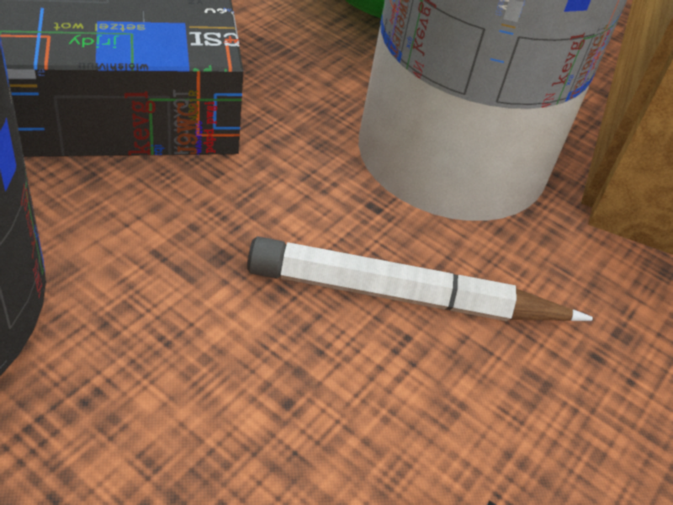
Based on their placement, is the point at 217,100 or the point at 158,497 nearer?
the point at 158,497

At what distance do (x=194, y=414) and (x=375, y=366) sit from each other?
4.4cm

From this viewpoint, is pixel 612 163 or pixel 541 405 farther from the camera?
pixel 612 163

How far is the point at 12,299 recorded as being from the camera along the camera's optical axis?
163mm

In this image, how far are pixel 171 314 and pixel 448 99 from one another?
8.7 cm

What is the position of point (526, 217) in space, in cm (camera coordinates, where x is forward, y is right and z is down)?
(23.5, 5.6, -1.0)

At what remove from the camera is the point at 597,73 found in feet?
0.965

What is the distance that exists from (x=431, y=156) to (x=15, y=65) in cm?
11.0

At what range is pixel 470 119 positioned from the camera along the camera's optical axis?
8.08 inches

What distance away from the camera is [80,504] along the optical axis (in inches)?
6.26

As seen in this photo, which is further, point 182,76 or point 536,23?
point 182,76

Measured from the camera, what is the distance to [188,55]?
215 mm

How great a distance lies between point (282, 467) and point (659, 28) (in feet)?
0.489

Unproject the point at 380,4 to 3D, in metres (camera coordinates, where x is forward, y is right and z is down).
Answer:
(0.275, 0.015, -0.085)

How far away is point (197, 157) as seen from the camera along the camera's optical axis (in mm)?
233

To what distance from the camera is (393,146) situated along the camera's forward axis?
0.736ft

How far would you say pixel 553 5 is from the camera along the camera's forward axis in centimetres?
18.1

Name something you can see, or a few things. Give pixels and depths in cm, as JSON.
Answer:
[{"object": "pencil", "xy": [401, 282], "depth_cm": 20.0}]
